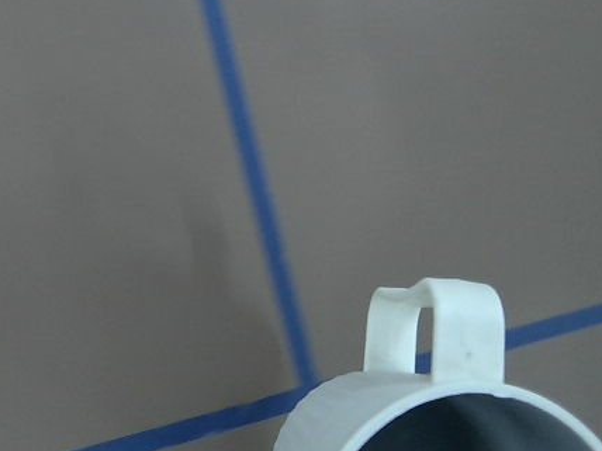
| the spot at (x=298, y=306) depth value | 12.2in |
| the spot at (x=447, y=412) camera range | 8.6in |
| camera depth of the spot at (x=578, y=356) | 13.6in |
| which farther the spot at (x=530, y=107) vs the spot at (x=117, y=40) | the spot at (x=530, y=107) |
| distance camera to the spot at (x=348, y=315) | 12.4in |
| camera depth of the spot at (x=411, y=6) | 13.4in |
| estimated 3D distance, the spot at (x=348, y=315) to the spot at (x=298, y=306) | 1.0in |
| the spot at (x=530, y=107) distance from the spot at (x=578, y=356) | 5.1in |
